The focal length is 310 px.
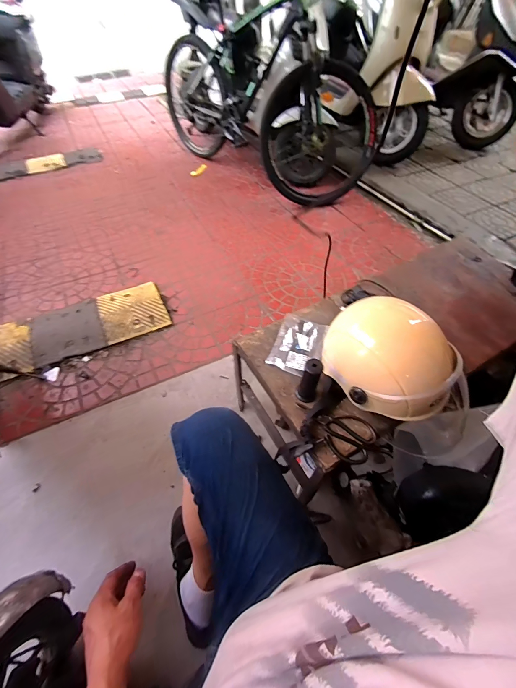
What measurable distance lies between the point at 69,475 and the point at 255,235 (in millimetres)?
1304

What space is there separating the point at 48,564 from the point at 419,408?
3.196 ft

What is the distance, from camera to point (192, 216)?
5.769 feet

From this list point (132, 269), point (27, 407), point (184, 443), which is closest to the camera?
point (184, 443)

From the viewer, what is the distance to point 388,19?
165.3cm

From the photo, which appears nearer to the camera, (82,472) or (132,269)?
(82,472)

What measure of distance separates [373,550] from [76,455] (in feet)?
2.819

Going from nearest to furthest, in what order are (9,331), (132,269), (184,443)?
(184,443), (9,331), (132,269)

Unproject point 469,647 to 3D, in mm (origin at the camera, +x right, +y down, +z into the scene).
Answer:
(112, 160, 166)

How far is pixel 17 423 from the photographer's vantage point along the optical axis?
3.258ft

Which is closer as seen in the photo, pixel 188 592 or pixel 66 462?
pixel 188 592

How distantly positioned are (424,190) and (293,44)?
3.377 feet

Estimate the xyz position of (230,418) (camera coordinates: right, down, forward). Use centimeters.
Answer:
(-5.2, 14.0, 59.1)

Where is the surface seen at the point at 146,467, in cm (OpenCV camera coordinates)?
(-33.0, 36.4, 92.6)

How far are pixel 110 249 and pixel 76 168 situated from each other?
1135 millimetres

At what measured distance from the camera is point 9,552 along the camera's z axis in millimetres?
807

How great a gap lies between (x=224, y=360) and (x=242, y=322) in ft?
0.659

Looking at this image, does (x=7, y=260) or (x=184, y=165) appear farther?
(x=184, y=165)

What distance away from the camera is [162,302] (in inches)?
51.09

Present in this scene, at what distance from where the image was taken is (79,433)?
962mm

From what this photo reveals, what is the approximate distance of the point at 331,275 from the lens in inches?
55.65

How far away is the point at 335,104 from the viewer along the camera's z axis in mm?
1911

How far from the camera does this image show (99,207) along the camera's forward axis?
1816 millimetres
